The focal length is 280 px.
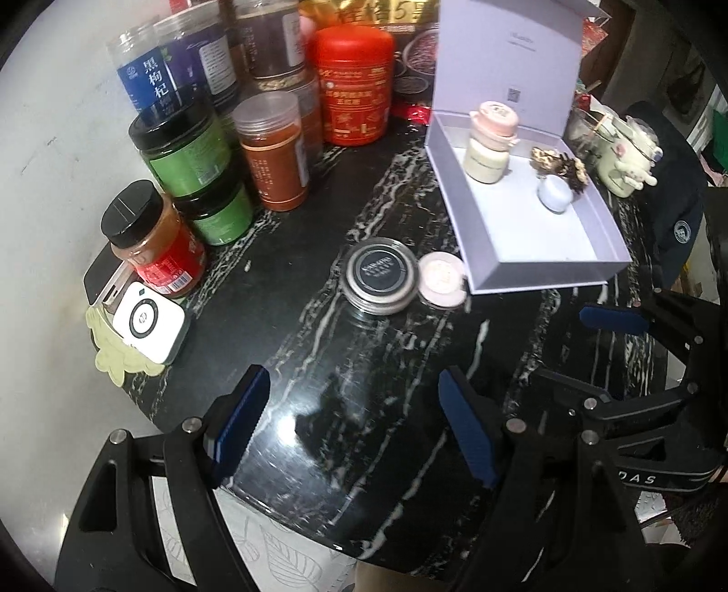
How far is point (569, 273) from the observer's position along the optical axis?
0.794 ft

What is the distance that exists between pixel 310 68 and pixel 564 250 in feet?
1.170

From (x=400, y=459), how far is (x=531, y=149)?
17.36 inches

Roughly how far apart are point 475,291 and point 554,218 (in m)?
0.178

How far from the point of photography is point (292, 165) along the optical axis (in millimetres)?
235

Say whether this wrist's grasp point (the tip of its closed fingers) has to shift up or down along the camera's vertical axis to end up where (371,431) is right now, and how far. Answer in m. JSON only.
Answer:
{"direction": "down", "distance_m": 0.075}

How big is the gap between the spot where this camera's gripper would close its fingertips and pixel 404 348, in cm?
11.4

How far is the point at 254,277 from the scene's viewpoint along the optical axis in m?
0.254

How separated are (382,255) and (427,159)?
179 mm

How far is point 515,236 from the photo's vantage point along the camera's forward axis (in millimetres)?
285

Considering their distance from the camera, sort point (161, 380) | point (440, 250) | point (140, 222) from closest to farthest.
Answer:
point (140, 222) < point (161, 380) < point (440, 250)

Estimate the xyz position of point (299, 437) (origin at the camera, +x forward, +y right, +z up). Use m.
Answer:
(0.202, -0.050, -0.115)

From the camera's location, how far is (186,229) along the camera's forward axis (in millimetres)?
203

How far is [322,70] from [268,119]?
10.9 centimetres

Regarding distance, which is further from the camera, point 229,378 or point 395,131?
point 395,131

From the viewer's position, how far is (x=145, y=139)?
0.126 metres

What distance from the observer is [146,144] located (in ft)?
0.428

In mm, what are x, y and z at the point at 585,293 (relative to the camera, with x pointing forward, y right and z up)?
(272, 283, 2)

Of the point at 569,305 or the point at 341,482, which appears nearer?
the point at 341,482

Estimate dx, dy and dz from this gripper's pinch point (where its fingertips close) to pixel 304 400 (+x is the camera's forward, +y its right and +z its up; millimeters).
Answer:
(84, -46, -51)

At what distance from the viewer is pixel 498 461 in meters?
0.062

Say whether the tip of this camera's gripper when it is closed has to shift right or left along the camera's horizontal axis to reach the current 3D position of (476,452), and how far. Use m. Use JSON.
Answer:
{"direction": "right", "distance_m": 0.036}

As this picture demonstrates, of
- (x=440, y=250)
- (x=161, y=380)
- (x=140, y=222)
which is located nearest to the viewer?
(x=140, y=222)

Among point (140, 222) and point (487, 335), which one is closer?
point (140, 222)

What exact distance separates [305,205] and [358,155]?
10.7cm

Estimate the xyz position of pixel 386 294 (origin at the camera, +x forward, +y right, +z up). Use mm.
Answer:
(233, 21, 0)

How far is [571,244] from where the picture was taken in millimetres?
284
